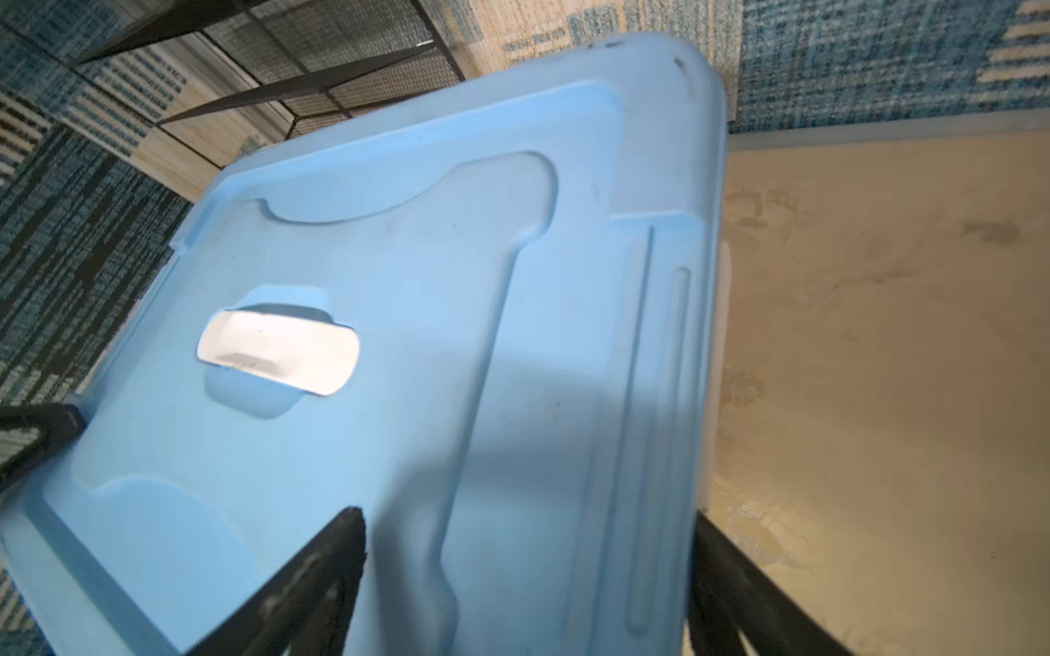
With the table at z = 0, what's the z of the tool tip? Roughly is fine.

7 inches

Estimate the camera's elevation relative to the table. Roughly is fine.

10 inches

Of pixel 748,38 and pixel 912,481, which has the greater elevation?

pixel 748,38

